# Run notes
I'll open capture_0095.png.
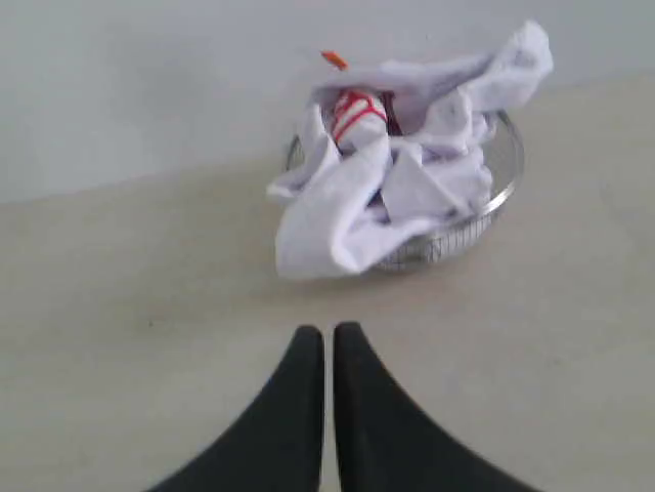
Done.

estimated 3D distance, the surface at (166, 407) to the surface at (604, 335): 304 mm
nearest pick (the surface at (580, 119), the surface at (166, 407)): the surface at (166, 407)
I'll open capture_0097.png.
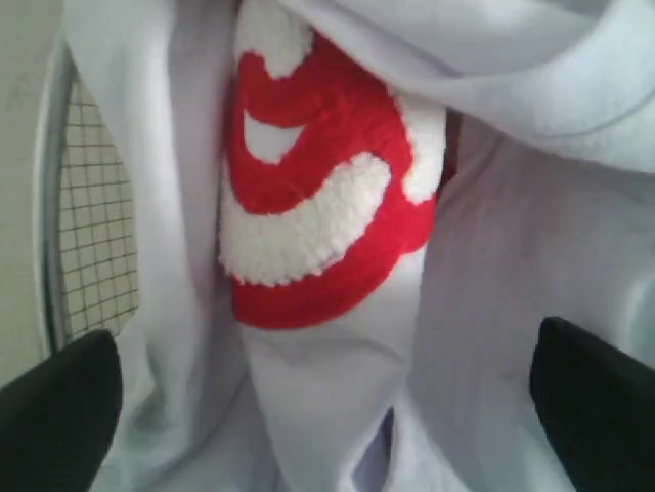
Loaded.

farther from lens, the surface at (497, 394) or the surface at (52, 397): the surface at (497, 394)
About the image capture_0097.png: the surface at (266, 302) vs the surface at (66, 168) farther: the surface at (66, 168)
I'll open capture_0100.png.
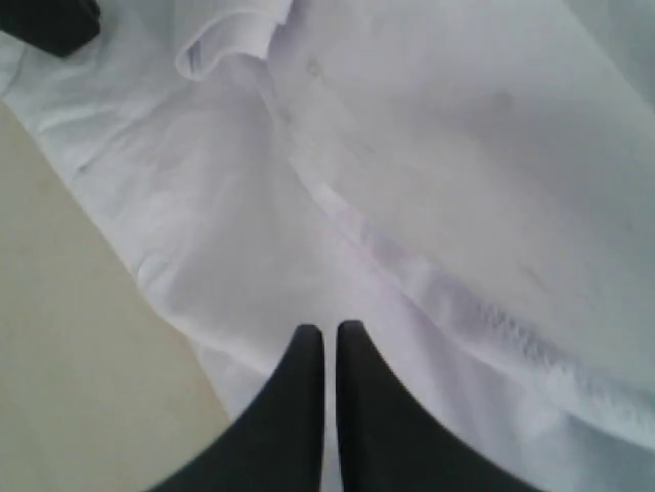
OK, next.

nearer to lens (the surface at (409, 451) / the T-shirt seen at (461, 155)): the surface at (409, 451)
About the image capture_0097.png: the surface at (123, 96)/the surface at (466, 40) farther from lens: the surface at (123, 96)
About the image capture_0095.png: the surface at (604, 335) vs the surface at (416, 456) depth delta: 259 mm
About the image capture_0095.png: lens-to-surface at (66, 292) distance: 540 mm
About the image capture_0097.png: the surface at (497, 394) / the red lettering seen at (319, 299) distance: 44 mm
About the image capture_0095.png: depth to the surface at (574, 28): 577 mm
